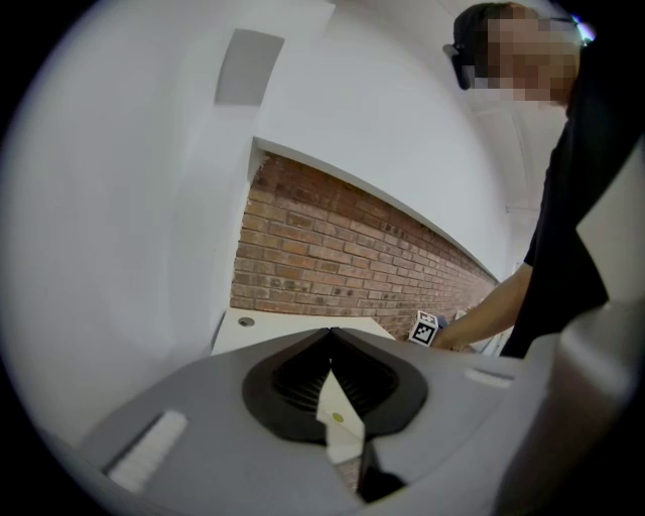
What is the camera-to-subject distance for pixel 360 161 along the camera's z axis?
52.5cm

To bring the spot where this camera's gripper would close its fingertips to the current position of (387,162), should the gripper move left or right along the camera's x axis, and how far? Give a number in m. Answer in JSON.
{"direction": "right", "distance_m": 0.270}

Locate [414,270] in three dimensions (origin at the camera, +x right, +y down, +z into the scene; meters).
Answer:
(0.653, 0.089, 0.994)

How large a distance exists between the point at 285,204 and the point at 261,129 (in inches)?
11.63

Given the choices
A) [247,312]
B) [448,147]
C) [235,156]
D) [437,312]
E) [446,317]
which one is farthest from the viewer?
[446,317]

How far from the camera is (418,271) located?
1015mm

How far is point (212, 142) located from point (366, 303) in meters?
0.959

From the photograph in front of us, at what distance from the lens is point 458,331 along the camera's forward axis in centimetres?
30.6

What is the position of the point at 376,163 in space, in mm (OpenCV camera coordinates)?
(218, -392, 552)

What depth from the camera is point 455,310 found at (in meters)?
1.515

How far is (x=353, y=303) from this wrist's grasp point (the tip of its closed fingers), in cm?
77.7

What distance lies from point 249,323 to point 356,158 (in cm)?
77.0

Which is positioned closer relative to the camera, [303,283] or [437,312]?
[303,283]

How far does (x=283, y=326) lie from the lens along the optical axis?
604mm

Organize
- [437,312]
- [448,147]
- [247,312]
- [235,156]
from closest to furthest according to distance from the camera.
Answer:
[235,156] < [247,312] < [448,147] < [437,312]

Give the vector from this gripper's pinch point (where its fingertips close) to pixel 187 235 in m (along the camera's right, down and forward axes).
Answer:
(-0.273, -0.098, 0.128)

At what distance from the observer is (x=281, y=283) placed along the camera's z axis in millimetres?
668

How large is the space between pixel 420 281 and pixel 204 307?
1292mm

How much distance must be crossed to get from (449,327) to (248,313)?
2.424 feet

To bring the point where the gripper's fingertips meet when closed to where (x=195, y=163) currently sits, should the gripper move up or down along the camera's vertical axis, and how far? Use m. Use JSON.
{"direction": "up", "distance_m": 0.224}

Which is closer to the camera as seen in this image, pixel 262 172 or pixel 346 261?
pixel 262 172

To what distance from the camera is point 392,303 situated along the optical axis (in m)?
0.971

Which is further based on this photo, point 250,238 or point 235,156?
point 250,238

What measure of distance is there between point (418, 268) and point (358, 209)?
674 millimetres

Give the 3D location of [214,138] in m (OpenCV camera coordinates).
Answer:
(-0.221, -0.242, 0.219)

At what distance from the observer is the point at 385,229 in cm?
82.1

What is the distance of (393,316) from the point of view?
100.9cm
